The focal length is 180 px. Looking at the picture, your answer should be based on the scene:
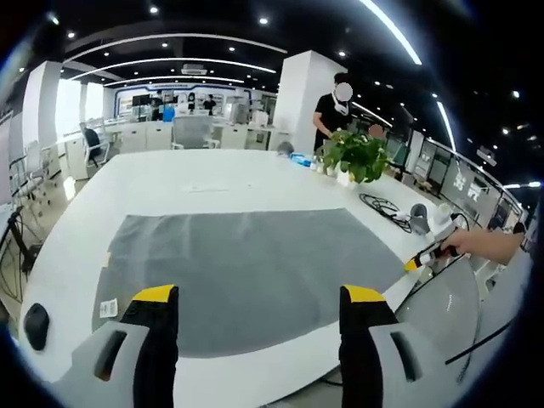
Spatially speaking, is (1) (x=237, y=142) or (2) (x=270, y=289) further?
(1) (x=237, y=142)

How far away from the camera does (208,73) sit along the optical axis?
4815 millimetres

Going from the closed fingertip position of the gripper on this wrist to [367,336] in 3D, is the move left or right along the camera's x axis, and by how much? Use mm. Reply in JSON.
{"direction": "right", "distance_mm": 42}

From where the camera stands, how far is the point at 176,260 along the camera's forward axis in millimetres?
303

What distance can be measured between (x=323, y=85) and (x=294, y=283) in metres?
4.420

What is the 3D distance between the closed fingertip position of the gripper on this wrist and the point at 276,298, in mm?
181

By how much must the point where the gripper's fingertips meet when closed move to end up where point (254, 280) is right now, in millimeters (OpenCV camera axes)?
(-22, 78, 178)

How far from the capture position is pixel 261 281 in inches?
11.88

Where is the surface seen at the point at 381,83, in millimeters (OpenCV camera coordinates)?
(3319, -3643, 3585)

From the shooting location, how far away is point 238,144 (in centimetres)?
298.8

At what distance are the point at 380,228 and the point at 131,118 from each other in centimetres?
608.5

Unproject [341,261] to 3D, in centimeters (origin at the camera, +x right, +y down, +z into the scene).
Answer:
(16.9, 12.5, 38.3)

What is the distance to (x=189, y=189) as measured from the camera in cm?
56.9

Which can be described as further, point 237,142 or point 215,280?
point 237,142

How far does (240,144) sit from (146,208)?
2.819 m

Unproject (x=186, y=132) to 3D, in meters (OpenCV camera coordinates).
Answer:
(-1.154, -1.061, 2.202)

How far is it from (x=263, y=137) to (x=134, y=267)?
3751 millimetres

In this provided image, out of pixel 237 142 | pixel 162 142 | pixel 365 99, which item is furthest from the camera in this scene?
pixel 365 99

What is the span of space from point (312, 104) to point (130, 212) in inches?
158.26

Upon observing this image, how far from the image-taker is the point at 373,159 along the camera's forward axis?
0.751 m

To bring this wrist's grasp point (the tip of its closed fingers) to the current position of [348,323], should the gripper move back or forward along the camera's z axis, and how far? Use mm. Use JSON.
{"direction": "back", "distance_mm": 59}

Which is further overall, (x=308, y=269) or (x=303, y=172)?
(x=303, y=172)

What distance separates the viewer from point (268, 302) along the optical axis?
10.43 inches

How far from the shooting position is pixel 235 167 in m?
0.849

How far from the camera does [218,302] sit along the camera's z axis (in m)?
0.248

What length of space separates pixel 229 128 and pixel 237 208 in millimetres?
2680

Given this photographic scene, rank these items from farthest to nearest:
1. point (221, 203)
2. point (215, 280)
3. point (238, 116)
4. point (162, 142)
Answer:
point (238, 116) > point (162, 142) > point (221, 203) > point (215, 280)
